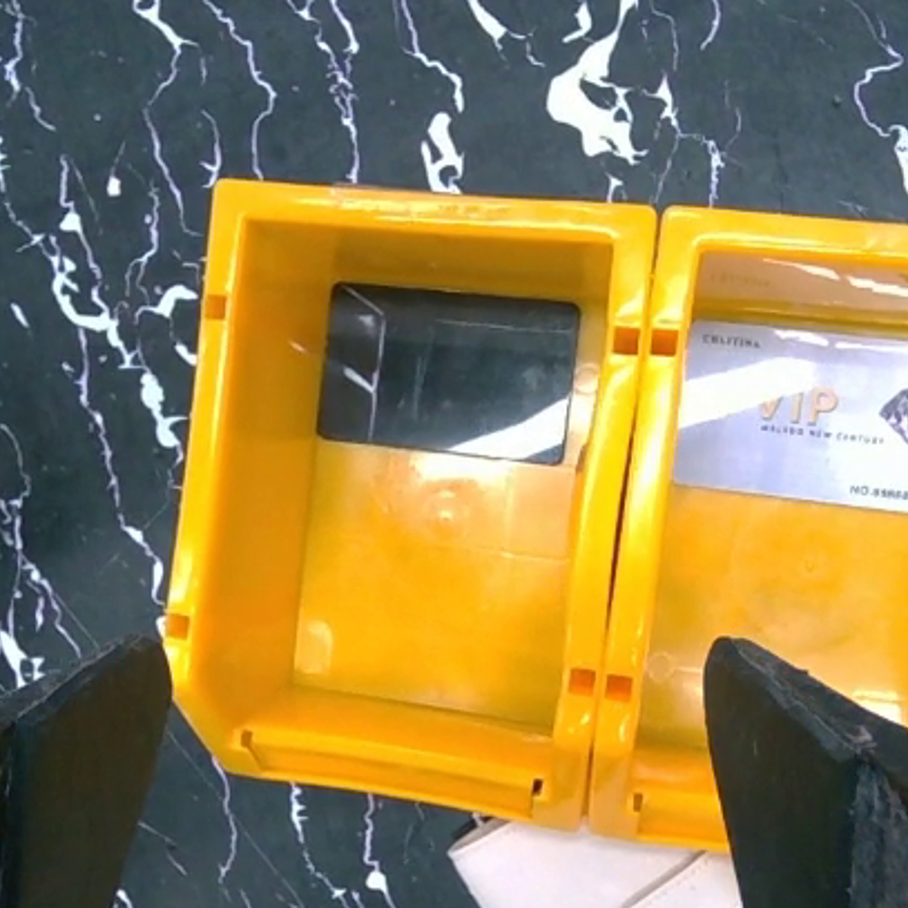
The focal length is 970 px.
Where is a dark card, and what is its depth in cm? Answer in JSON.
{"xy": [449, 373], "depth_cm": 32.9}
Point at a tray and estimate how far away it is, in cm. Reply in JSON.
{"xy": [413, 737], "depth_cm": 30.5}
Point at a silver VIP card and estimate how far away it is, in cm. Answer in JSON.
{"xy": [815, 420], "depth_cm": 31.1}
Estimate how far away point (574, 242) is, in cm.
25.1
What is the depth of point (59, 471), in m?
0.359
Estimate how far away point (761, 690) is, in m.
0.120
